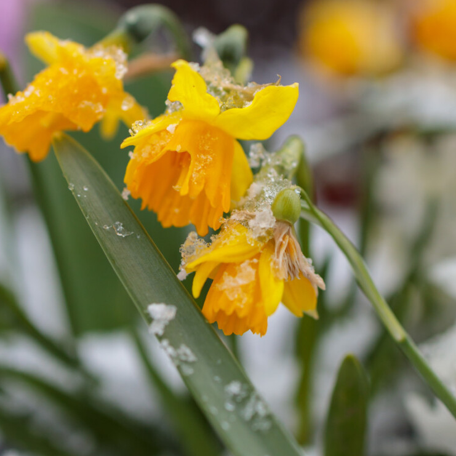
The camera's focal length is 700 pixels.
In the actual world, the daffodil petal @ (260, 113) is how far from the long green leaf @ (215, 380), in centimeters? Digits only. 6.0
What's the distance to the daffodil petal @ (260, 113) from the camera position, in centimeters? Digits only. 15.6
